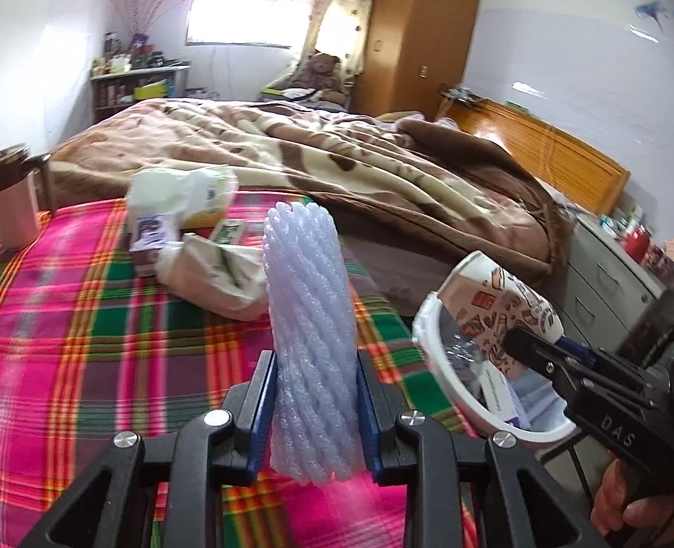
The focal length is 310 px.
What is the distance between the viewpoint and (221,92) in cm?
213.8

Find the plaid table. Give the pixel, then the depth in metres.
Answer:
(67,336), 0.195 metres

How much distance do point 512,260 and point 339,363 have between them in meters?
0.754

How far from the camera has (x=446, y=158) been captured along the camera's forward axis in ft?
3.752

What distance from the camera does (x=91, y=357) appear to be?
7.49 inches

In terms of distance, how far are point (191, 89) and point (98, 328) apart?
2594 millimetres

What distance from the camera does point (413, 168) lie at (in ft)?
2.656

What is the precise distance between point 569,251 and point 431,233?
0.616 metres

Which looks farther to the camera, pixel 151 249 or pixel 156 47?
pixel 156 47

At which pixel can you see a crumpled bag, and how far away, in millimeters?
(213, 270), 237 millimeters

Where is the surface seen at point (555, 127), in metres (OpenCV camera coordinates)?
(1.098, -0.723, 1.122)

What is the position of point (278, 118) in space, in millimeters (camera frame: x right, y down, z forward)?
(-203, -569, 1019)

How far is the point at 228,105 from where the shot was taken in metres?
1.196

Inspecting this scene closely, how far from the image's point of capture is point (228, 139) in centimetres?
86.4

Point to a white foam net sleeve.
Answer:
(310, 331)

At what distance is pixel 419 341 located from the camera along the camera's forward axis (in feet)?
1.014

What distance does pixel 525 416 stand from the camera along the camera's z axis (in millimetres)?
338

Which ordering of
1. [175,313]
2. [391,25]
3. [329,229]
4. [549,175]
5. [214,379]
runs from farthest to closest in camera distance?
[391,25] > [549,175] > [175,313] > [214,379] > [329,229]

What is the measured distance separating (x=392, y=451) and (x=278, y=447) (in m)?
0.041

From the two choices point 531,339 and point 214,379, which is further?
point 214,379
